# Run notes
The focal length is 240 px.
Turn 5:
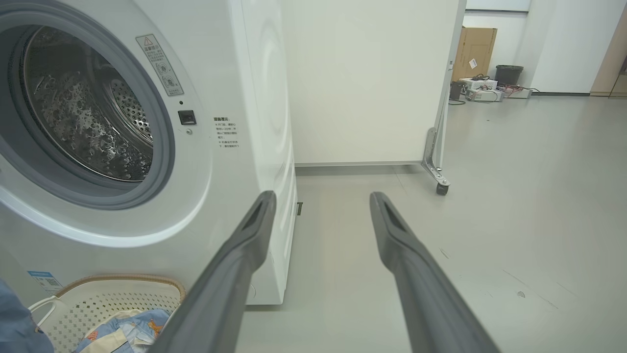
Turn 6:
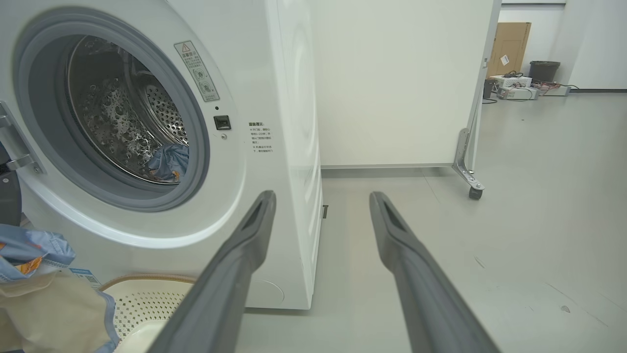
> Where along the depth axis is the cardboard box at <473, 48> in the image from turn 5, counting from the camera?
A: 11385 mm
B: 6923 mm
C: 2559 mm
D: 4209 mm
C
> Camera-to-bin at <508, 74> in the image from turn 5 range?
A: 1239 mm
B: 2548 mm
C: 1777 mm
B
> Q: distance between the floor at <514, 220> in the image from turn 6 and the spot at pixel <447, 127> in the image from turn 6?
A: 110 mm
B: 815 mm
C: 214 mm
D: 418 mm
D
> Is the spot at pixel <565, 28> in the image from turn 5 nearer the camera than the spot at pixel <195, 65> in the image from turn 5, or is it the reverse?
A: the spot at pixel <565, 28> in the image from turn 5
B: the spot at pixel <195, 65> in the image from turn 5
B
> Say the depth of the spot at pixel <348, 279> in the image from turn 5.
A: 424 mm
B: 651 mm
B
